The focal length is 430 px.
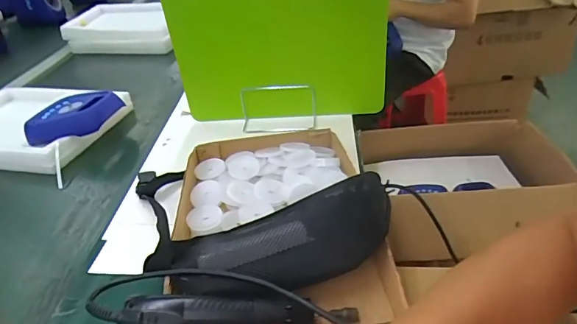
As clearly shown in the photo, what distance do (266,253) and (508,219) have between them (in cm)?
90.8

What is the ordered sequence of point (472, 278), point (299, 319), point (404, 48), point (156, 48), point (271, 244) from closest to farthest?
1. point (472, 278)
2. point (299, 319)
3. point (271, 244)
4. point (156, 48)
5. point (404, 48)

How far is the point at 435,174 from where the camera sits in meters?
1.483

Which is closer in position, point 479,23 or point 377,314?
point 377,314

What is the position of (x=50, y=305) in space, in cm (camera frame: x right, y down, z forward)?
(-29.8, 18.0, 53.6)

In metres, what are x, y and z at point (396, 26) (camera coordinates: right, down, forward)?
(0.346, -0.436, 1.374)

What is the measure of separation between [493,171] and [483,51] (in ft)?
1.739

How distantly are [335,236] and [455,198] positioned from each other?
0.731 m

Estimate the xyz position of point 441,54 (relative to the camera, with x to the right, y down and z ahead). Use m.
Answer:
(0.525, -0.369, 1.466)

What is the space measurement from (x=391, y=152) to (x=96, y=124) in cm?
98.6

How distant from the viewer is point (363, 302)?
0.484 m

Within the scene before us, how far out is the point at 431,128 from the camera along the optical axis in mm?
1430

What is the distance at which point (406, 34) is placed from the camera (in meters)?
1.399

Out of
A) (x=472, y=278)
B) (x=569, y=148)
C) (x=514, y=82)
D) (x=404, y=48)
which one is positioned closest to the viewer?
(x=472, y=278)

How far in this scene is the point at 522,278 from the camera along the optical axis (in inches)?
14.87

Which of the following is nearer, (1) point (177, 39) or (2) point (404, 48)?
(1) point (177, 39)

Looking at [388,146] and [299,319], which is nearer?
[299,319]

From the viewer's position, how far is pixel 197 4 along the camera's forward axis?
2.457ft

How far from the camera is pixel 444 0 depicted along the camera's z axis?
1315mm

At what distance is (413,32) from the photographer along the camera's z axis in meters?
1.392

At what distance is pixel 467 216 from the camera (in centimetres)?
117.3

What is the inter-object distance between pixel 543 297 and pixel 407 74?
120.7cm

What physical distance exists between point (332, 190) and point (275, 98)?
1.062ft
